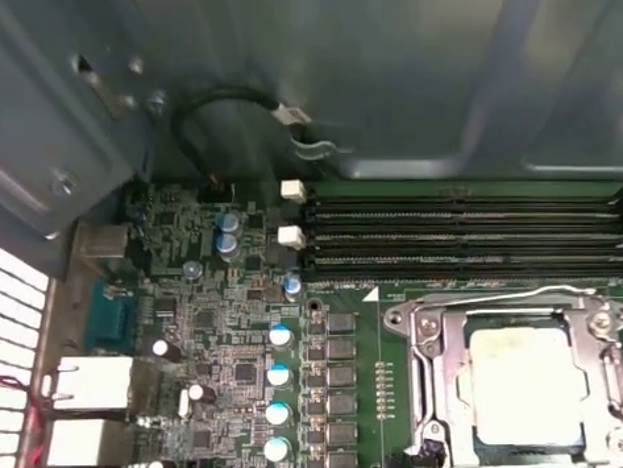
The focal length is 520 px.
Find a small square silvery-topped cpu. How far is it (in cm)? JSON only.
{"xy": [523, 381], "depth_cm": 19.8}
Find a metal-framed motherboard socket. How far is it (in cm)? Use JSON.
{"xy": [426, 368], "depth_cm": 20.1}
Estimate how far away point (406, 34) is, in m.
0.160
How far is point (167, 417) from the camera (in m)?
0.195
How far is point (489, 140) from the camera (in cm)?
21.1
